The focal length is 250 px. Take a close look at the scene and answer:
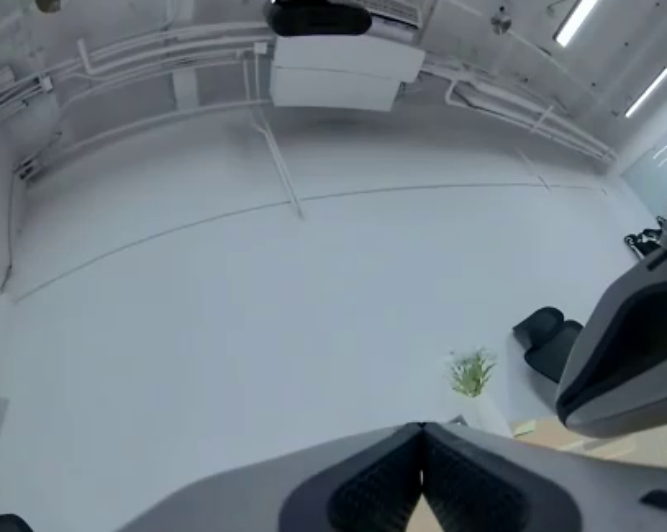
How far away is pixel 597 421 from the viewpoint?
0.057m

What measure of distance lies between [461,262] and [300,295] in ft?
2.908

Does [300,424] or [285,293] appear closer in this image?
[300,424]

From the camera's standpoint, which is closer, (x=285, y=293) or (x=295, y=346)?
(x=295, y=346)

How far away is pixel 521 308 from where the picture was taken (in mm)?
1130

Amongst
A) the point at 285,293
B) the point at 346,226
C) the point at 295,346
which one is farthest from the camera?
the point at 346,226

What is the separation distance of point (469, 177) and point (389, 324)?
149.7 centimetres

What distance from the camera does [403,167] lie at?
5.605 ft

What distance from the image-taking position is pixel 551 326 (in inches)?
36.63

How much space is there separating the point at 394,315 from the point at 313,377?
0.440m

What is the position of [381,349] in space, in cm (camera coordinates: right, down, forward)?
(18.7, 34.9, 98.2)

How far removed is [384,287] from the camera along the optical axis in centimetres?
114.8

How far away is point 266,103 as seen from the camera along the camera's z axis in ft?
5.787

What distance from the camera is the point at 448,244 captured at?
133.6 cm

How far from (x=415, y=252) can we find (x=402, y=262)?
111mm

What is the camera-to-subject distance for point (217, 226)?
1.277 metres

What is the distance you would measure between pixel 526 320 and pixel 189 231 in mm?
1808

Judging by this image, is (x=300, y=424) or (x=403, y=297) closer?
(x=300, y=424)

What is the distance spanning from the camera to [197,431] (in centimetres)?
77.5

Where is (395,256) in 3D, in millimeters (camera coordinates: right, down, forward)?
(316, -55, 1255)

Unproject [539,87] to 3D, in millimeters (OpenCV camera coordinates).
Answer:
(2770, -2875, 2488)

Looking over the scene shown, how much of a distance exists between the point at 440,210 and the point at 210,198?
1.352 metres

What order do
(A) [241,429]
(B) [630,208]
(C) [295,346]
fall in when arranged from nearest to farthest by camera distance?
(A) [241,429] < (C) [295,346] < (B) [630,208]
